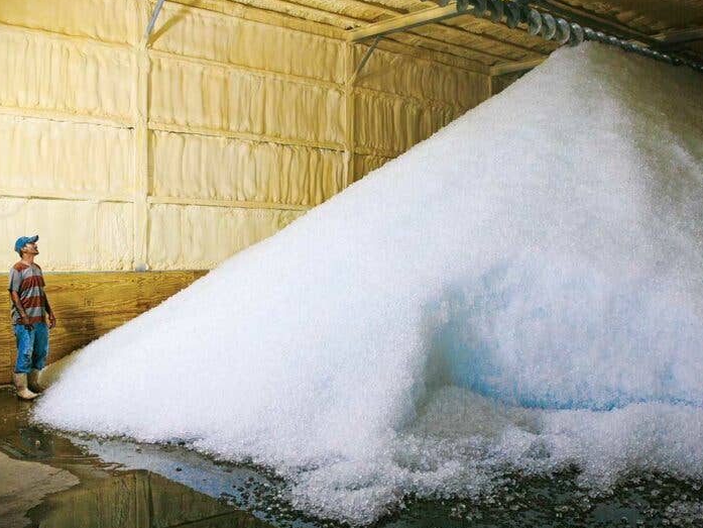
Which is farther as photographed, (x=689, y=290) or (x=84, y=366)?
(x=84, y=366)

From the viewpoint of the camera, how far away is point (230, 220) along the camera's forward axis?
24.6ft

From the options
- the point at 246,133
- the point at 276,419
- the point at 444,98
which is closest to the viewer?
the point at 276,419

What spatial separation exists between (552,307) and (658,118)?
7.78ft

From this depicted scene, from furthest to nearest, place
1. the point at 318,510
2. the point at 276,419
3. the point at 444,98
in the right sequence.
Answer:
1. the point at 444,98
2. the point at 276,419
3. the point at 318,510

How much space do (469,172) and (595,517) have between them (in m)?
2.84

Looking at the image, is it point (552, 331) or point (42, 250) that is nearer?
point (552, 331)

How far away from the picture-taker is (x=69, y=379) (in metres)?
5.08

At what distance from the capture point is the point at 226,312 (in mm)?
4633

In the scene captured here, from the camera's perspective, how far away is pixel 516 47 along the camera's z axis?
368 inches

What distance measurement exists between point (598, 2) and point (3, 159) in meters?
6.01

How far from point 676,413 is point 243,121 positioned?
535cm

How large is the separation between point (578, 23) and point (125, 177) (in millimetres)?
5054

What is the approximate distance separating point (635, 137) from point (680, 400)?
2159 millimetres

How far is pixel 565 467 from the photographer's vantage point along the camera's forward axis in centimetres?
328

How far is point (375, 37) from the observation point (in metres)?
8.33

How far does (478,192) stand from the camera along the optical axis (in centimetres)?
481

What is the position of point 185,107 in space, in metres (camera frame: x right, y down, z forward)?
(-1.66, -1.56, 7.04)

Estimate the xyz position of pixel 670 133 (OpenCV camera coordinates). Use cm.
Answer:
(236, -96, 533)

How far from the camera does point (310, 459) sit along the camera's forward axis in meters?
3.27

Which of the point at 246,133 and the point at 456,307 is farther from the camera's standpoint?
the point at 246,133

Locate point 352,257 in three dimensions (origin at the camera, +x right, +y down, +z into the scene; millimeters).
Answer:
(5, -38, 4580)

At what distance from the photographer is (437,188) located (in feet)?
16.6
